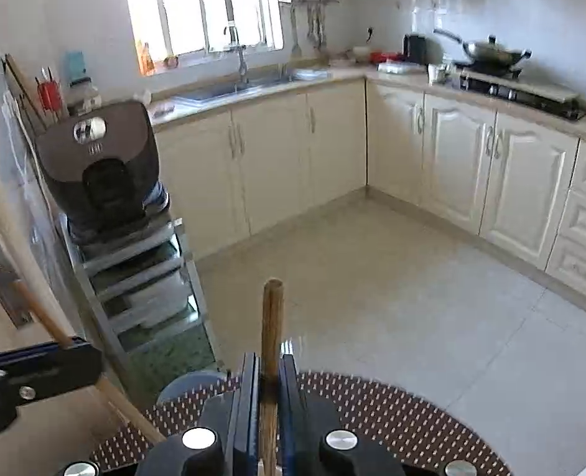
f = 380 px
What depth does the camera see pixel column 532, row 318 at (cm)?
Roughly 135.2 cm
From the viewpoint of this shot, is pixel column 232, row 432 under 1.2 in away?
No
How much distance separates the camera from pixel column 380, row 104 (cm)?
Roughly 196.7 cm
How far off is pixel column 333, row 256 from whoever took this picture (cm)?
Roughly 181.1 cm
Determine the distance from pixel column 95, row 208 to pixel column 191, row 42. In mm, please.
Roughly 1583 mm
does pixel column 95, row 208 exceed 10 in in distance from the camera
Yes
